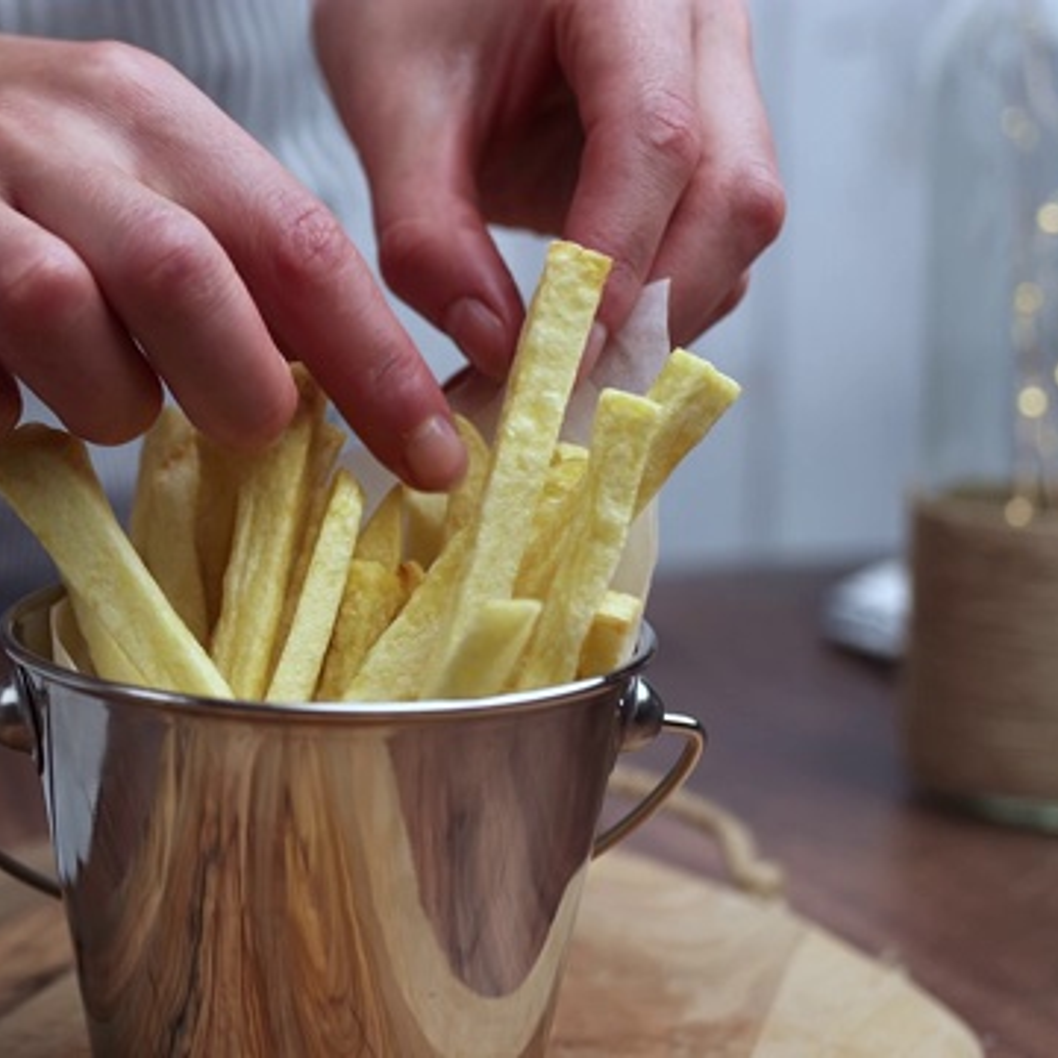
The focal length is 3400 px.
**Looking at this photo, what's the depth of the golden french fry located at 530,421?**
~45.7 cm.

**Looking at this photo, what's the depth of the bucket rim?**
~43.7 cm.

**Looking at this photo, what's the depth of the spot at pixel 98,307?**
~44.5 cm.

